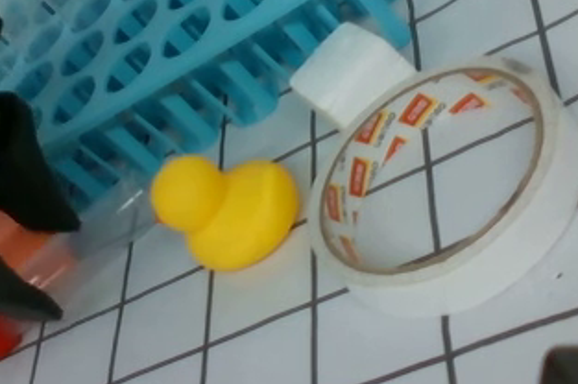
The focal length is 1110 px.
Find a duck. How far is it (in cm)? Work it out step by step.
Location: (233, 215)
Edges: (154, 208), (294, 219)
Span in pixels = √((294 - 154)² + (219 - 208)²) = 140 px
True span ≈ 4.7 cm
Depth = focal length × true span / span in pixels = 1110 × 4.7 / 140 = 37.3 cm
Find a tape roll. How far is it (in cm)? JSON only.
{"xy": [455, 279], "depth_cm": 30.8}
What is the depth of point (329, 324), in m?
0.342
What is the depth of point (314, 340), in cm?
34.1
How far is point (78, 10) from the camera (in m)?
0.482
